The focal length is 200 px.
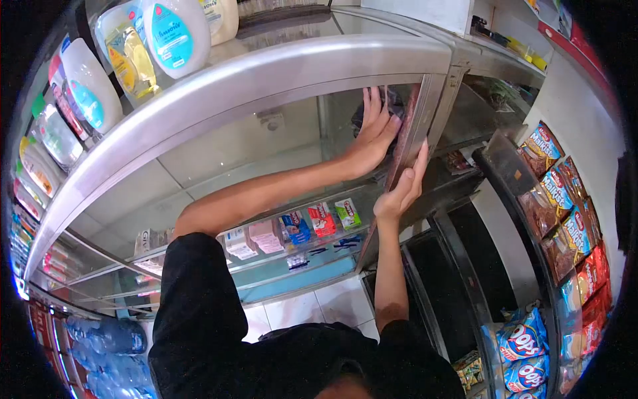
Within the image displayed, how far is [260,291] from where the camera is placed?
2.854 feet

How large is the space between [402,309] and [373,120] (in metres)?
0.369

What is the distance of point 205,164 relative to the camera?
2.183 feet

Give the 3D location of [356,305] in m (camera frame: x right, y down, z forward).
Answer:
(0.201, 0.548, 0.990)

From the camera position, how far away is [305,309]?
0.972m

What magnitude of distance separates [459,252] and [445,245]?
4.3 cm

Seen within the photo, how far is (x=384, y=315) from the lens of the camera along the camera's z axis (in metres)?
0.373

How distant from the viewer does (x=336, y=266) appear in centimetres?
96.5

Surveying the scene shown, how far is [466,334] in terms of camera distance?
12.00 inches

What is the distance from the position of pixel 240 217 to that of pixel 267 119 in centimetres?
44.1

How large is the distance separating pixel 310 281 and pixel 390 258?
68.5 cm

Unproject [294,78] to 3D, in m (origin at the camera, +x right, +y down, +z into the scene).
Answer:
(-0.018, -0.095, 0.132)

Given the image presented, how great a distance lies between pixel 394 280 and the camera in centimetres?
35.5

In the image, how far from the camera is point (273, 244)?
0.488 m

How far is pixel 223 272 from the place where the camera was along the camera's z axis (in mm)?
274

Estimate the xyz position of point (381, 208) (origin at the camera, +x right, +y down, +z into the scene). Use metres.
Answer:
(0.097, 0.007, 0.307)
